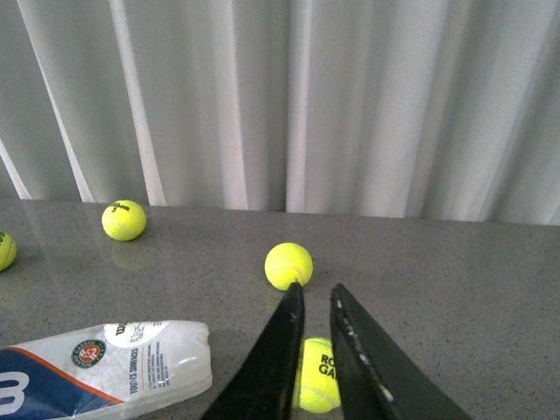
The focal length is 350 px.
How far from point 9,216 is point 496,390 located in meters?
0.829

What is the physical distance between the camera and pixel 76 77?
1.909 ft

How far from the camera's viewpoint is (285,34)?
54.8cm

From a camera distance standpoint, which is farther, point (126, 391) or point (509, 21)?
point (509, 21)

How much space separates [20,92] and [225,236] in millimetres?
440

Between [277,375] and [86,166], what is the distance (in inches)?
28.01

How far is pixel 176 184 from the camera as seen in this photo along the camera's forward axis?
2.249 ft

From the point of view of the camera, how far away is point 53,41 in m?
0.542

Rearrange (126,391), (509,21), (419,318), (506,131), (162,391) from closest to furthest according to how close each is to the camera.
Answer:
(126,391) → (162,391) → (419,318) → (509,21) → (506,131)

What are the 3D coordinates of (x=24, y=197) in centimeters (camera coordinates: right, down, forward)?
(-52.9, -2.5, 71.7)

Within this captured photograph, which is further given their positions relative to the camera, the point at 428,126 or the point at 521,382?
the point at 428,126

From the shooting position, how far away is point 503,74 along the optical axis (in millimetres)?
537

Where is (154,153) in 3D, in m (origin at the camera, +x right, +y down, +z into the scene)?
(-0.226, -0.103, 0.629)

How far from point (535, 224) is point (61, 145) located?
36.36 inches

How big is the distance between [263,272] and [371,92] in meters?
0.346

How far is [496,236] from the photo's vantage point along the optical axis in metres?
0.624

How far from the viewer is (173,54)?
1.838 ft

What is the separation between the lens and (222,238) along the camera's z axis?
60.9 centimetres

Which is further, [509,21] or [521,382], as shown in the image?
[509,21]

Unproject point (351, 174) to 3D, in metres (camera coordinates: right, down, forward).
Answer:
(0.139, -0.069, 0.676)

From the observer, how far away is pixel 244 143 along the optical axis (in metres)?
0.616

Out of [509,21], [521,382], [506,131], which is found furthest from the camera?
[506,131]

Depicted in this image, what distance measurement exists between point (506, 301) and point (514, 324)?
0.045 m
